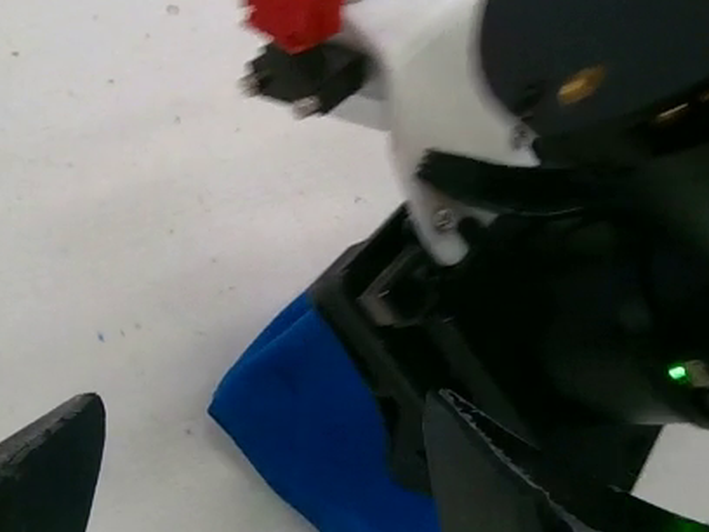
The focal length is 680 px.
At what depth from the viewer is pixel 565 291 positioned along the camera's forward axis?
152mm

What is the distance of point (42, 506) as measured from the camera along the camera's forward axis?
10.4 centimetres

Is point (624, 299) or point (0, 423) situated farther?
point (0, 423)

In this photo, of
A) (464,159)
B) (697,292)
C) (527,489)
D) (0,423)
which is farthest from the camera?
(0,423)

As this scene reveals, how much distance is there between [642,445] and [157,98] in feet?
1.020

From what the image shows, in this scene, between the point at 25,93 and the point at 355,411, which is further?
the point at 25,93

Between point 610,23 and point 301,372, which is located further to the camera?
point 301,372

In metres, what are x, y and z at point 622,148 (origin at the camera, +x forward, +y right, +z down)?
(0.103, 0.039, -0.017)

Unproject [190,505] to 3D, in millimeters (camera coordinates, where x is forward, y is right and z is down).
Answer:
(296, -74, 107)

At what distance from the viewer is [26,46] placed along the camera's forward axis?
1.249ft

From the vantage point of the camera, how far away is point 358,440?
1.053ft

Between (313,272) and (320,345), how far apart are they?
0.044m

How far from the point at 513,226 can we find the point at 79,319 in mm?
235

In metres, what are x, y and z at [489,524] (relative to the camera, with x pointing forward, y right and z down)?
(0.103, 0.020, 0.039)

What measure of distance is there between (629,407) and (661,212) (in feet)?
0.178

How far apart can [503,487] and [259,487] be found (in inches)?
9.06

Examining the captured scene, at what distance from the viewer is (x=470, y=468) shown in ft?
0.372

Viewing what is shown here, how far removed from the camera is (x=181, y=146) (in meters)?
0.374

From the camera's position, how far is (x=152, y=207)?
35.4 centimetres

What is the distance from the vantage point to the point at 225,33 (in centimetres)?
41.5

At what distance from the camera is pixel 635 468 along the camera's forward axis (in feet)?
0.618

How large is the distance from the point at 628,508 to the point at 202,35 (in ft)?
1.277

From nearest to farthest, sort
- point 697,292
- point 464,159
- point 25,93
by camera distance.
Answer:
point 697,292, point 464,159, point 25,93
